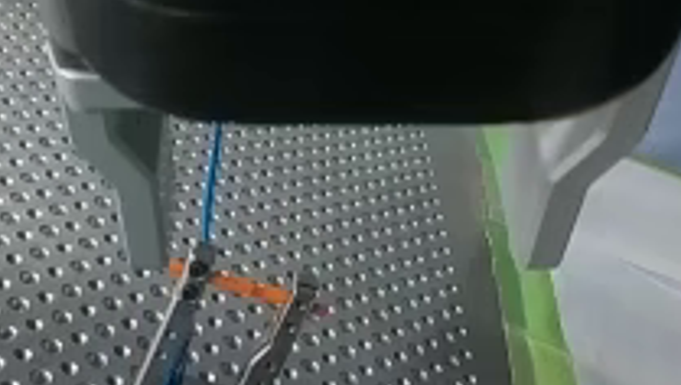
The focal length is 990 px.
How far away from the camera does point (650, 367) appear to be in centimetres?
61.5

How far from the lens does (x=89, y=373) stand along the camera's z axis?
41.3 centimetres

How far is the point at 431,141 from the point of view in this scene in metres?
0.76

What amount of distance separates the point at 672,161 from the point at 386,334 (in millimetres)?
536

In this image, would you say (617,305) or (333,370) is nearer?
(333,370)

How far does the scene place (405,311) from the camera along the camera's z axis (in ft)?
1.81

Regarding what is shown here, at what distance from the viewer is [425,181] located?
698 millimetres

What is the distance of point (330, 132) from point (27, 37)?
0.22m

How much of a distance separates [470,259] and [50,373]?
30.6cm

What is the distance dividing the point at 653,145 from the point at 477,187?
12.56 inches

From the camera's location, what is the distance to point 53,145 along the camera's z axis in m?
0.55

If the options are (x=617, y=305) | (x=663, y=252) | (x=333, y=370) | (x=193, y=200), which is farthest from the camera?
(x=663, y=252)

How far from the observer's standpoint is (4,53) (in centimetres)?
61.1

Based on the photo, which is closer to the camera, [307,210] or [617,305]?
[307,210]

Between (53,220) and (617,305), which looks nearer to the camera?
(53,220)

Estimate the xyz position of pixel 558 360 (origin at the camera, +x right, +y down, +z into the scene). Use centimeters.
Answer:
(12.4, 9.6, 57.4)

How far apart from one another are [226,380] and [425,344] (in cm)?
13.0

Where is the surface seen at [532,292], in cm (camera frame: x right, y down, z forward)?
(11.9, 6.2, 62.7)

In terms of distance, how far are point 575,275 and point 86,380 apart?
37.1 cm

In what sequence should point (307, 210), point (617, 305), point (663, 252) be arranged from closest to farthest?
point (307, 210)
point (617, 305)
point (663, 252)

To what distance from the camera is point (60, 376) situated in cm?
40.5

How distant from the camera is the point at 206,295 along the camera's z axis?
489 mm

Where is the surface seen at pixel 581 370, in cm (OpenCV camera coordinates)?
(13.7, 10.1, 57.6)
